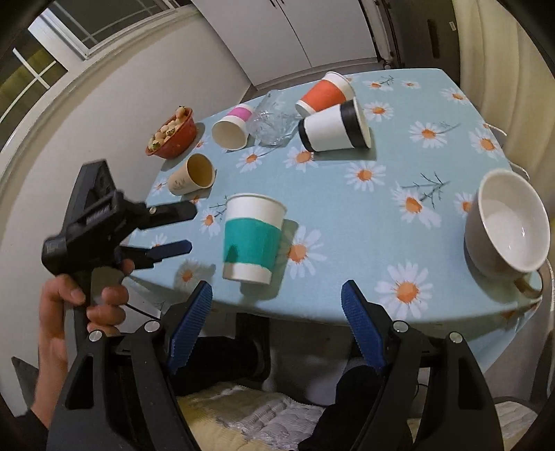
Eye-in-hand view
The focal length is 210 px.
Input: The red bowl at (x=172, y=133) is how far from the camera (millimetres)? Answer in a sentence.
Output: The red bowl at (x=172, y=133) appears at a camera distance of 494 millimetres.
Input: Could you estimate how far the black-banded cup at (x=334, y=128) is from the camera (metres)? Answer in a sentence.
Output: The black-banded cup at (x=334, y=128) has a depth from the camera of 0.244 metres.
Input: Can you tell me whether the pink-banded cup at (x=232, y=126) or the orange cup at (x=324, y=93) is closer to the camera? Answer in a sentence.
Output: Comparing how far the pink-banded cup at (x=232, y=126) and the orange cup at (x=324, y=93) are from the camera, the nearer is the orange cup.
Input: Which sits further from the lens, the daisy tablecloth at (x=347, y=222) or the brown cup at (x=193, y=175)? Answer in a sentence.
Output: From the camera's viewpoint, the farther of the brown cup at (x=193, y=175) and the daisy tablecloth at (x=347, y=222) is the brown cup.
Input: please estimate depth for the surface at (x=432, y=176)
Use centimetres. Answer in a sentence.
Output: The surface at (x=432, y=176) lies at roughly 20.8 centimetres from the camera.
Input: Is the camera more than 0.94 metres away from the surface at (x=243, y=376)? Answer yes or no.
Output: No.
